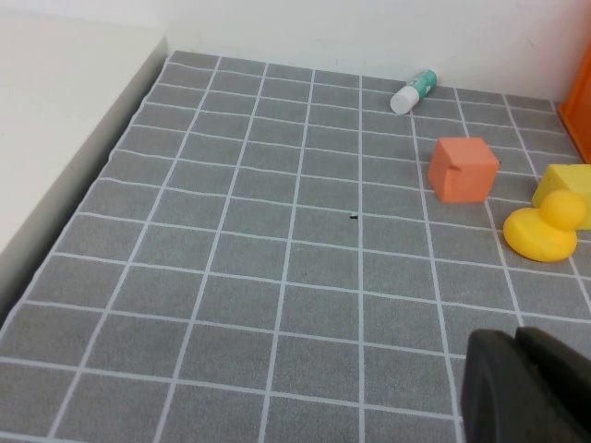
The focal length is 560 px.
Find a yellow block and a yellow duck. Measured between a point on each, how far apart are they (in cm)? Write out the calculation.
Yellow block: at (573, 177), depth ≈ 39.9 cm
Yellow duck: at (542, 234), depth ≈ 37.2 cm
Gap across the image ≈ 5.3 cm
Depth gap = 39.9 − 37.2 = 2.7 cm
Straight-line distance = √(gap across the image² + depth gap²) = √(5.3² + 2.7²) = 5.9 cm
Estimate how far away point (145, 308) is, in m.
0.322
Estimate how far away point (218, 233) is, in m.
0.376
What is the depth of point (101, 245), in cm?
35.8
